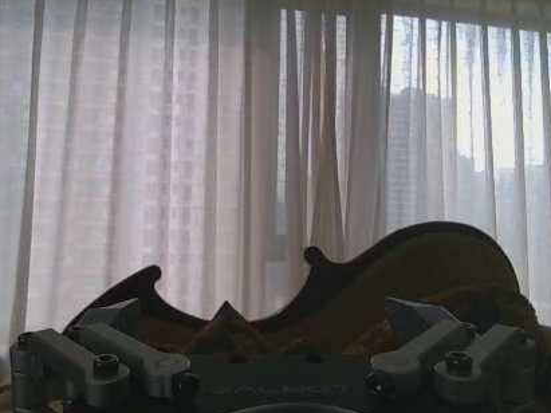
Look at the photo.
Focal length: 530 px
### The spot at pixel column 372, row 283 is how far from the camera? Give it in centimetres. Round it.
The depth is 186 cm.

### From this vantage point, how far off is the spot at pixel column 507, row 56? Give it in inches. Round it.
It's about 110 in away.

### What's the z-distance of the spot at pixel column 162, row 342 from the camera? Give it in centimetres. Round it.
About 158 cm.

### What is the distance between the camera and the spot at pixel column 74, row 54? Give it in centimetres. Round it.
Estimated at 224 cm.

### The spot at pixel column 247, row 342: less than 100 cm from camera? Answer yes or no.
no

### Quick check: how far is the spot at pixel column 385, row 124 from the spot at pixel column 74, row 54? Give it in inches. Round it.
roughly 59 in

